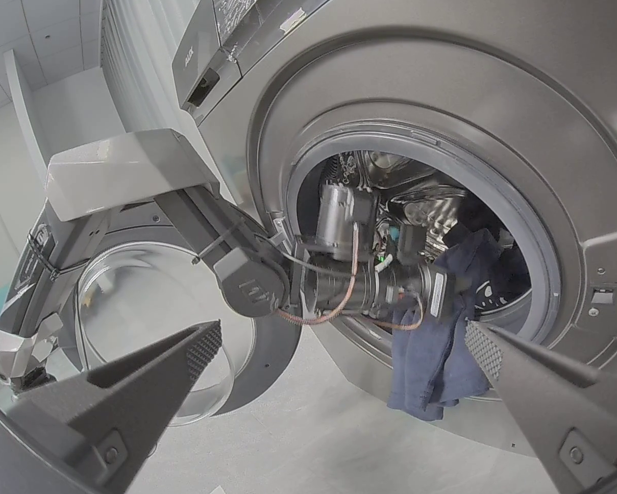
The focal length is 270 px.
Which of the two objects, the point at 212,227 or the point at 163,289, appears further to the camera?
the point at 163,289

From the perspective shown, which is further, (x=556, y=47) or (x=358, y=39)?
(x=358, y=39)

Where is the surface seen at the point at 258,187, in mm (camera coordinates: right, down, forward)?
(-74, -86, 381)

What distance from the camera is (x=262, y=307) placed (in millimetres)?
243

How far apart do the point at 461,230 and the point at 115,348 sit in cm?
69.3

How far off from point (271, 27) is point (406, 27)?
0.122 m

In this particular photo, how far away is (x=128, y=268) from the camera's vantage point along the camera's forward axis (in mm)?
364

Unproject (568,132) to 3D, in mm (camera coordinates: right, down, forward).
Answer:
(138, -54, 92)

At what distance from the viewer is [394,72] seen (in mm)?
143

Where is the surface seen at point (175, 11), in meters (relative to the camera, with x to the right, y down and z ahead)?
(-0.759, -1.188, 0.980)

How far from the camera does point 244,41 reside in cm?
20.2

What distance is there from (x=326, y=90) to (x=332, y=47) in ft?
0.129

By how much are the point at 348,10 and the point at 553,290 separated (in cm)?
25.0

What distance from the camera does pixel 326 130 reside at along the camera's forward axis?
221 millimetres

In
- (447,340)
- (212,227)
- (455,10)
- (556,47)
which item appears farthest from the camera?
(447,340)

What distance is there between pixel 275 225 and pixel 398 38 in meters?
0.322

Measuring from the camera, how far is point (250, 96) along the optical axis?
0.253 meters

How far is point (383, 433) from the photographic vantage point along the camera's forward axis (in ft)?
1.810

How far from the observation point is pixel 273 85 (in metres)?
0.223

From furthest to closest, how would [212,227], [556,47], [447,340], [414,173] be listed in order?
[414,173] > [447,340] > [212,227] > [556,47]

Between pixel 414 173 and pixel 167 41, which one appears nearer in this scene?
pixel 414 173

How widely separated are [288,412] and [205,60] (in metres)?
0.824

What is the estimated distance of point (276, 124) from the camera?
0.881 ft
